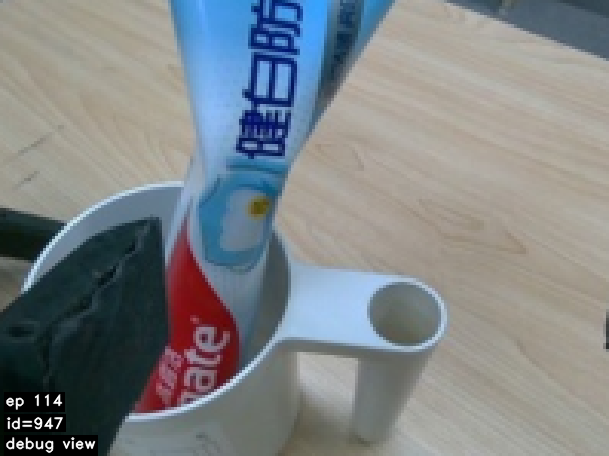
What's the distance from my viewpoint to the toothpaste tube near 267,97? 11.1 centimeters
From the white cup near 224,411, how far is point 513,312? 16.0 centimeters
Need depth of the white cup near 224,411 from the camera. 14.9 centimeters
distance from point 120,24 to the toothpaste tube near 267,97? 34.0 centimeters
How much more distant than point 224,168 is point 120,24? 28.7 centimeters
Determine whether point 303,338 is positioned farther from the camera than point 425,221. No
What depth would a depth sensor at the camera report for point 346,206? 29.5 centimeters
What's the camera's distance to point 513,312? 25.5 centimeters
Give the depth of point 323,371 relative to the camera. 24.1 centimeters
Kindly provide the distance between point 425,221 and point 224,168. 19.1 centimeters
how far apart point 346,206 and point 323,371 9.3 centimeters
